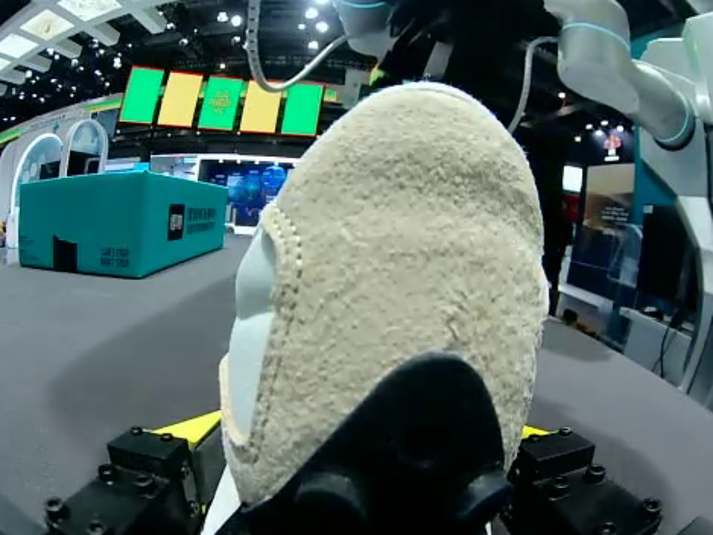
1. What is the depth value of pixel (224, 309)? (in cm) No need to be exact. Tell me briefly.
It's roughly 29 cm from the lens.
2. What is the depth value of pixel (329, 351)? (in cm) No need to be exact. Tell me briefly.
It's roughly 5 cm from the lens.
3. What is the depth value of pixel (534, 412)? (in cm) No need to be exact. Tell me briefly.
It's roughly 17 cm from the lens.
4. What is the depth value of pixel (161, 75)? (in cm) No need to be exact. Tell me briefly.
It's roughly 458 cm from the lens.
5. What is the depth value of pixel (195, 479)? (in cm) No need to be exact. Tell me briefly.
It's roughly 7 cm from the lens.
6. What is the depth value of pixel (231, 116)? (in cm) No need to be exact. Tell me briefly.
It's roughly 533 cm from the lens.
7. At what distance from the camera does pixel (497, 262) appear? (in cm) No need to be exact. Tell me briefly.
Somewhere near 6 cm.
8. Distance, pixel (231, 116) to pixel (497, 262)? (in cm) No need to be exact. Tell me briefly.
It comes to 648 cm.
